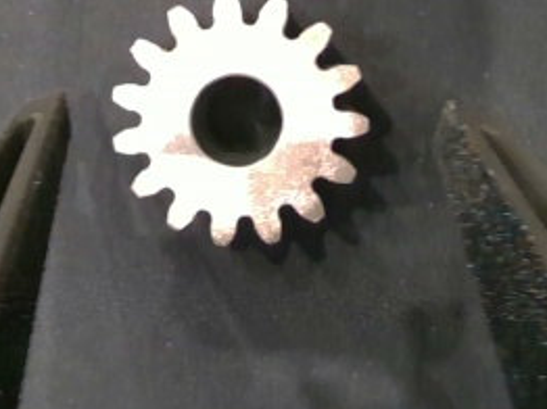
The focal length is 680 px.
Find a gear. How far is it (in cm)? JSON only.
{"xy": [241, 128], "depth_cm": 13.2}
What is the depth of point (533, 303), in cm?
8.6
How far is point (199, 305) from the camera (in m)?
0.141
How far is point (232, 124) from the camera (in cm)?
13.2
